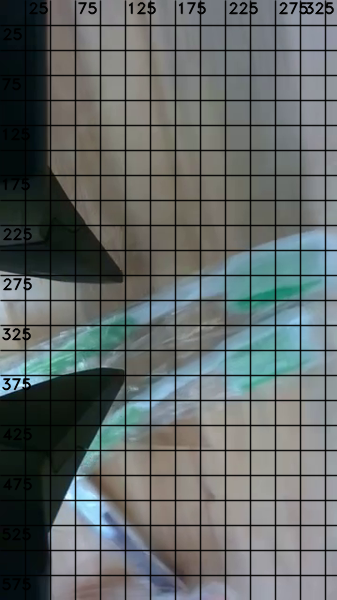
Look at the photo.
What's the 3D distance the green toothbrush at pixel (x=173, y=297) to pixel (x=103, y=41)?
3.3 in.
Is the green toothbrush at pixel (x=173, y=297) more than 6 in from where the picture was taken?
No.
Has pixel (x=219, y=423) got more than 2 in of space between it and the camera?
Yes.
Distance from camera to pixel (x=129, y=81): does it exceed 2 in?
Yes.
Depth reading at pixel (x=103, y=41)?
3.7 in.
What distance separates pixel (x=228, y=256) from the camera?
3.8 in.
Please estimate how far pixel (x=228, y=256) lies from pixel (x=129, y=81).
2.5 in.
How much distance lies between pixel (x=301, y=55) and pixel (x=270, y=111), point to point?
0.5 in.
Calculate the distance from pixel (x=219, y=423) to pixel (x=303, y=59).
4.5 in.
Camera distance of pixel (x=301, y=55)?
3.1 in.
